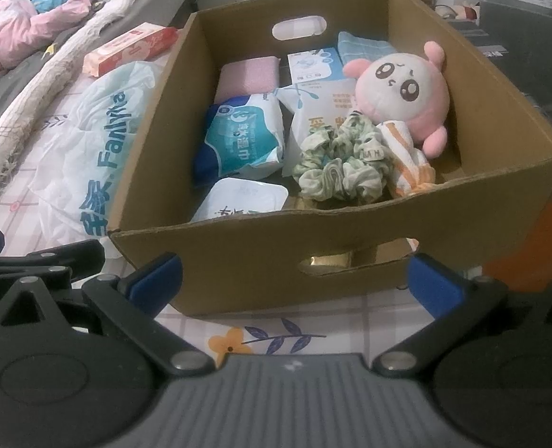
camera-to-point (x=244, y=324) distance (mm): 283
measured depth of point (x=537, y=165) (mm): 170
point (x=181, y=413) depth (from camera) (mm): 48
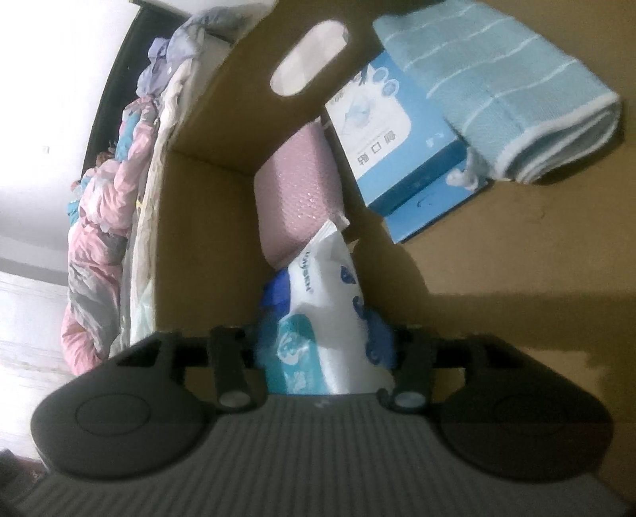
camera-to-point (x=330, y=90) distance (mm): 230
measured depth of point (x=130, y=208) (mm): 849
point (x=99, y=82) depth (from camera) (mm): 1321
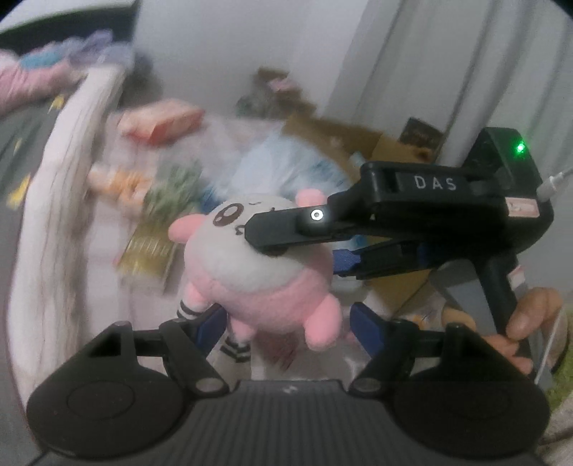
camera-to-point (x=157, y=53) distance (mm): 1285
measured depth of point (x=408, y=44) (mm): 1241
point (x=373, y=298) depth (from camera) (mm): 360
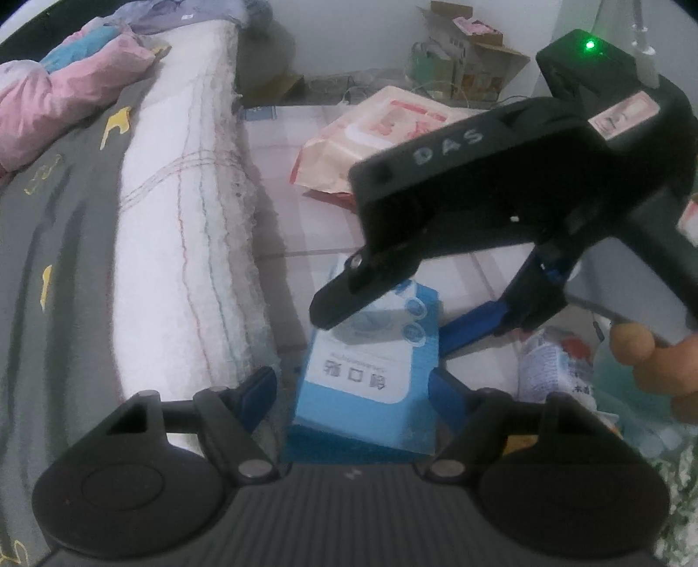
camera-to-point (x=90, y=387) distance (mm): 129
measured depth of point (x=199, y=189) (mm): 194
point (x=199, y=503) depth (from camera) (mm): 46
